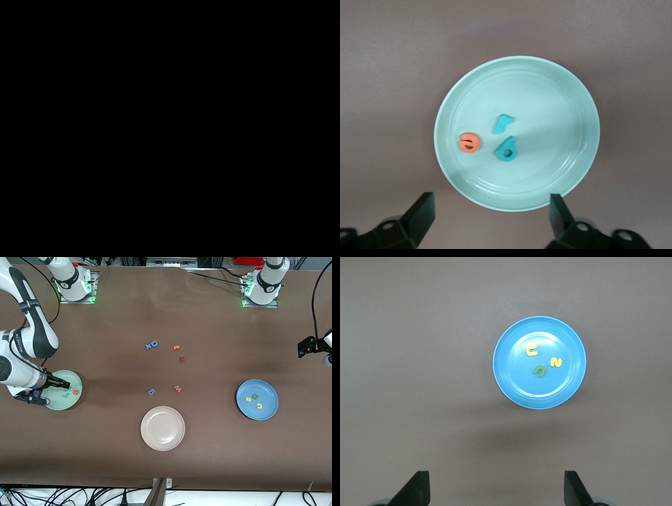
The distance between the lens and the blue plate at (515,378) is 50.8cm.
Measured from the camera, pixel (544,474) is 54.0cm away.
The distance separating pixel (549,500) and pixel (652,372) is roughly 38.6cm.
The depth of pixel (549,500) is 54.7cm.
The z-distance from the camera to pixel (652,372) is 49.9cm.
